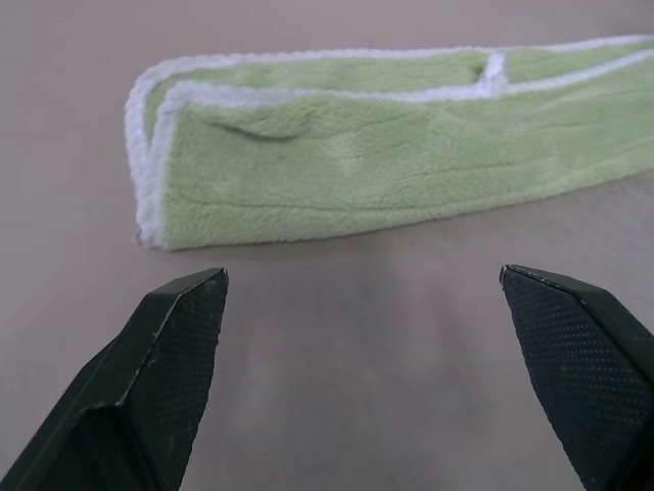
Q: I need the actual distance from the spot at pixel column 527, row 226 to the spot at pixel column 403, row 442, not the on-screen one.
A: 0.124 metres.
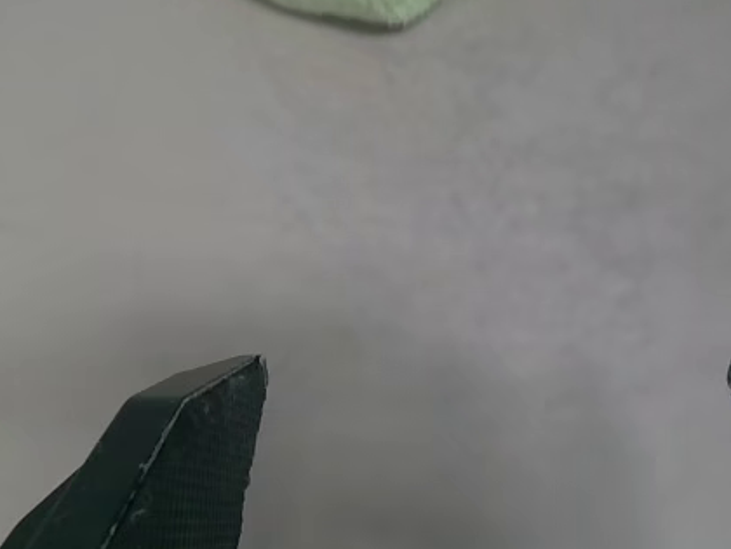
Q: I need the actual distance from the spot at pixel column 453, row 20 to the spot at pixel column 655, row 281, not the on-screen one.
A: 0.133 metres.
